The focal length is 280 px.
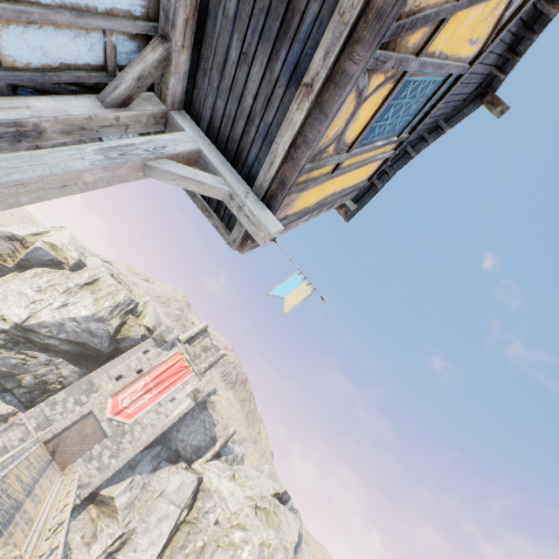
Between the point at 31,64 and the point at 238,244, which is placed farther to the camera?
the point at 238,244

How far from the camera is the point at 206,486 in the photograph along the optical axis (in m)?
30.2

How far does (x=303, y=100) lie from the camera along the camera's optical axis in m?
2.15

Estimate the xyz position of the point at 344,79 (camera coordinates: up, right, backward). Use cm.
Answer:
(140, 46, -196)

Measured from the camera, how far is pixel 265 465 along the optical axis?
138ft

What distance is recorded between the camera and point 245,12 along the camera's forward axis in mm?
2195

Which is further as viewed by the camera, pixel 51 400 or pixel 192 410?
pixel 192 410

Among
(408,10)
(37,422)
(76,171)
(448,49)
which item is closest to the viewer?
(408,10)

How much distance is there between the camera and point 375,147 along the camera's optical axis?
3.66 m

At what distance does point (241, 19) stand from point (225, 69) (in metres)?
0.40

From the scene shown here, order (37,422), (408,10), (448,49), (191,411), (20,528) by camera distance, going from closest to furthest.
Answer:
(408,10) < (448,49) < (20,528) < (37,422) < (191,411)

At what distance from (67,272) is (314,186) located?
37988 mm

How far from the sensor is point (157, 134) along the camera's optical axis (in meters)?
3.36

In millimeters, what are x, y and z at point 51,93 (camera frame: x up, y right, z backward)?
(1700, -2092, -2561)

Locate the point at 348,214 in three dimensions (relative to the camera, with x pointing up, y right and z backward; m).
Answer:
(1.36, 1.45, -5.84)

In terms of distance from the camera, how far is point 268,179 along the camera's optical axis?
275cm

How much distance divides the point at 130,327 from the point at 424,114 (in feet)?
117

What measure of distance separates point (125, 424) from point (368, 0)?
34.3m

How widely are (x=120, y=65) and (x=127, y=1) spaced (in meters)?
0.53

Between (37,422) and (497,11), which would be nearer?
(497,11)

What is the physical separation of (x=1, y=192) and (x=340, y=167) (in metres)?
3.15

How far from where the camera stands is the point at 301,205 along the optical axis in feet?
12.2

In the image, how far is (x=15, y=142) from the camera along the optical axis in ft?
7.68
